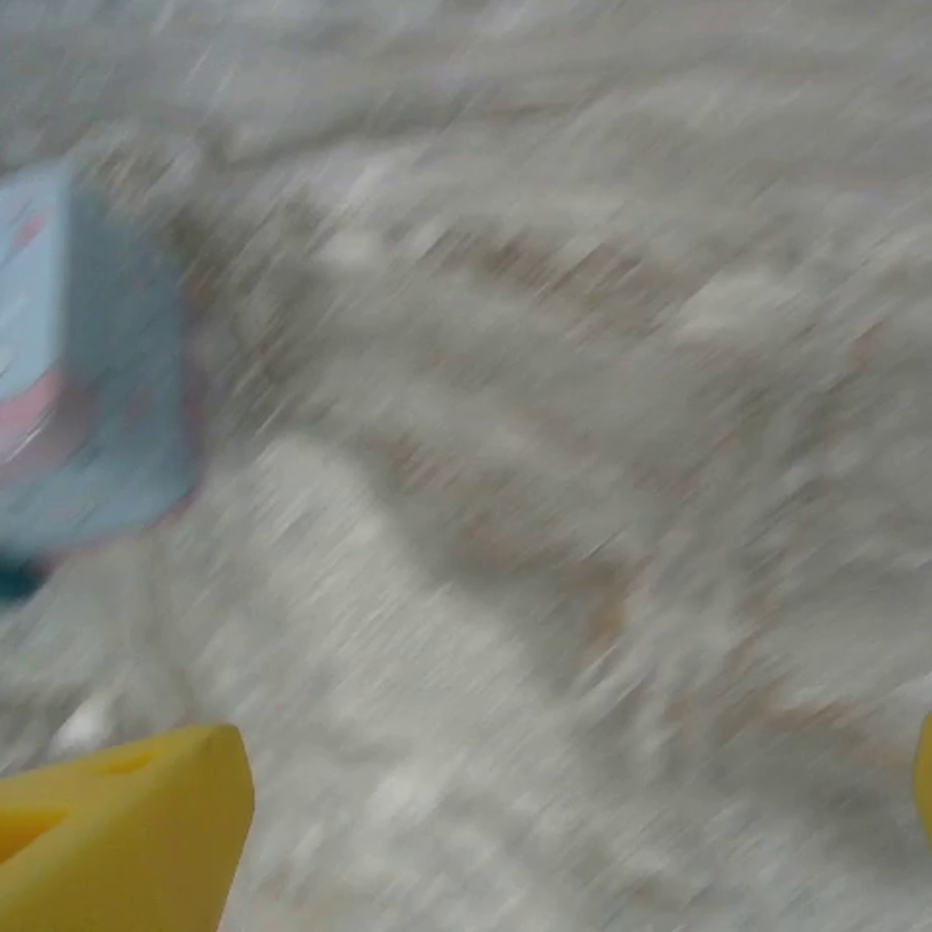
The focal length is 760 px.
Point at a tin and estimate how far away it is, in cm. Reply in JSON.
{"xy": [47, 369], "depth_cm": 24.8}
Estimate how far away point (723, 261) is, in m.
0.294
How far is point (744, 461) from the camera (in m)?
0.260
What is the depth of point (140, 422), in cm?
28.6
